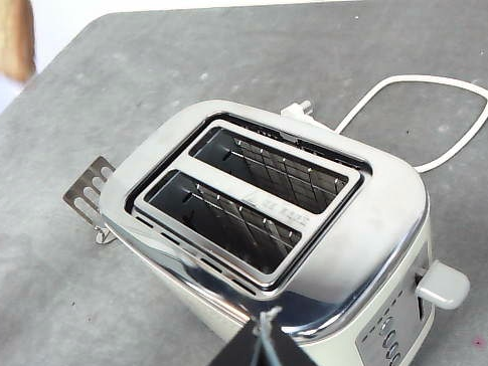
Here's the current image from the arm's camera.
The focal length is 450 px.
The button sideways from the fingers: how far in inches? Tell me briefly.
I'd say 4.4 inches to the right.
Question for the scene: gripper goes 8 inches ahead in its facing direction — is the button still beyond it? True or false?
False.
